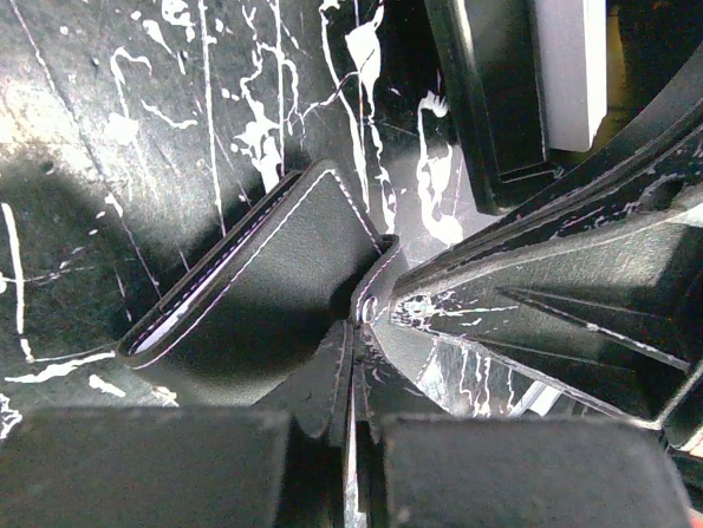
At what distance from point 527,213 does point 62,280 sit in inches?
4.67

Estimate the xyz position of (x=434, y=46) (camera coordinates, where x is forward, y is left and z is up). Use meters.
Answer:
(0.169, -0.030, 0.080)

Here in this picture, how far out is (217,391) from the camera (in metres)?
0.12

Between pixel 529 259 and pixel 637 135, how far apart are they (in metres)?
0.04

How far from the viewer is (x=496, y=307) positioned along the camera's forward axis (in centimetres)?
12.8

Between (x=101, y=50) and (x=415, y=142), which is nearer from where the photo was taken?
(x=101, y=50)

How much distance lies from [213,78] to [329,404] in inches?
3.38

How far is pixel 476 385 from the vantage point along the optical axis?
27.0 centimetres

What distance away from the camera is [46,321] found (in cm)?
10.5

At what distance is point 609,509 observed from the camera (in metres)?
0.03

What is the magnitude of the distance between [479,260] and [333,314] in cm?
5.0

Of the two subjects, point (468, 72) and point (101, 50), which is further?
point (468, 72)

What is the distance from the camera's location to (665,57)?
0.682 ft

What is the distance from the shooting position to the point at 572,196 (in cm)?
11.9

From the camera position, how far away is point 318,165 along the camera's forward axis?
5.13 inches

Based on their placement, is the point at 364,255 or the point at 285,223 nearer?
the point at 285,223

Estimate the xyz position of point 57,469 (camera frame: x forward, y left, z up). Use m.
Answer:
(0.031, 0.020, -0.014)

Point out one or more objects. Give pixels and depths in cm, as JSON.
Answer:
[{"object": "black open-topped tray", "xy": [486, 103], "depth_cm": 14.1}, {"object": "card holder", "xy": [256, 280], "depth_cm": 12.4}]
